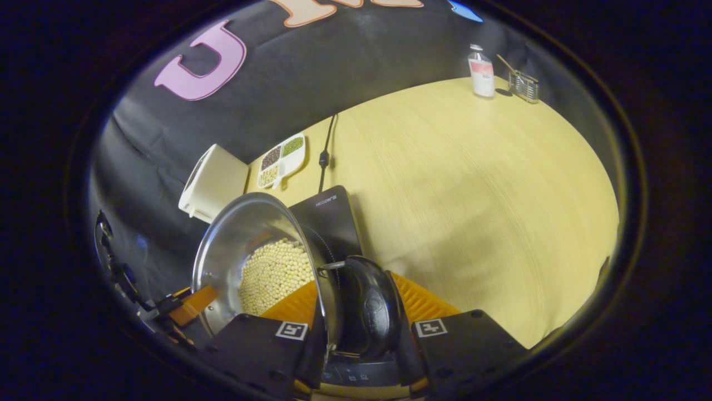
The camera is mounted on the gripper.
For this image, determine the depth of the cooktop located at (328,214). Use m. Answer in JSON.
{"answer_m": 0.242}
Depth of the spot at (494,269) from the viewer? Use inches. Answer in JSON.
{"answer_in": 6.3}
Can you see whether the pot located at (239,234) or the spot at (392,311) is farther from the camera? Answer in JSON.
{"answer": "pot located at (239,234)"}
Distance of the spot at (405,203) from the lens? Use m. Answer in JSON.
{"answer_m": 0.257}
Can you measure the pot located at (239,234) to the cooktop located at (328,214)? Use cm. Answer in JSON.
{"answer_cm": 14.5}
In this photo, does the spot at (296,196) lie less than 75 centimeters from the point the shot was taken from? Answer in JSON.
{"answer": true}
